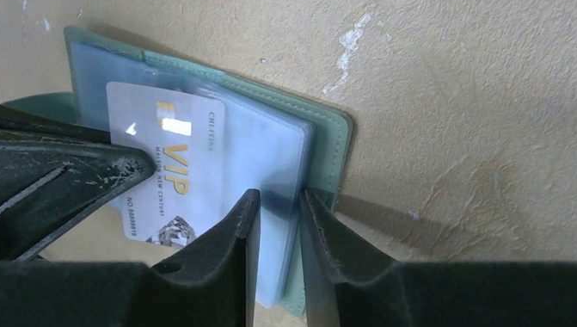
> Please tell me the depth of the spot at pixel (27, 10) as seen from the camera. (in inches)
9 in
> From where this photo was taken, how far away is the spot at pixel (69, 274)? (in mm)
33 mm
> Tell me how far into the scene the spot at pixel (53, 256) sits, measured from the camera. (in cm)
35 cm
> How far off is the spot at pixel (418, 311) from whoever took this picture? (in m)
0.04 m
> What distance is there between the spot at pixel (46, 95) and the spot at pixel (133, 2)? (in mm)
118 mm
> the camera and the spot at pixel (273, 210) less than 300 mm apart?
Yes
